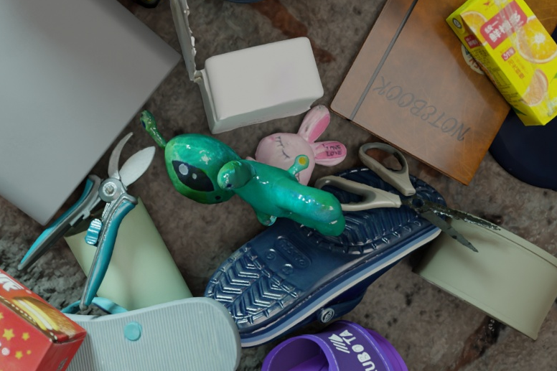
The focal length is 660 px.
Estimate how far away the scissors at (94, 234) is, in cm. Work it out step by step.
Opposite edges: (18, 269), (154, 147)
True size across the view ≈ 15.0 cm
Size in the image = √((154 - 18)² + (269 - 147)²) = 183 px
Depth = focal length · true size / size in the image = 660 · 15.0 / 183 = 54.1 cm
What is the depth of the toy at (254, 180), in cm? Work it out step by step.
Opposite edges: (140, 114), (343, 231)
True size across the view ≈ 20.1 cm
Size in the image = √((343 - 140)² + (231 - 114)²) = 234 px
Depth = focal length · true size / size in the image = 660 · 20.1 / 234 = 56.7 cm
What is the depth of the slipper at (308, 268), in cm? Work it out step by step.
Opposite edges: (244, 347), (424, 219)
True size across the view ≈ 21.1 cm
Size in the image = √((424 - 244)² + (347 - 219)²) = 221 px
Depth = focal length · true size / size in the image = 660 · 21.1 / 221 = 63.0 cm
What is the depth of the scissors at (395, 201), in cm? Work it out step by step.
Opposite edges: (315, 185), (500, 229)
True size across the view ≈ 17.3 cm
Size in the image = √((500 - 315)² + (229 - 185)²) = 190 px
Depth = focal length · true size / size in the image = 660 · 17.3 / 190 = 60.1 cm
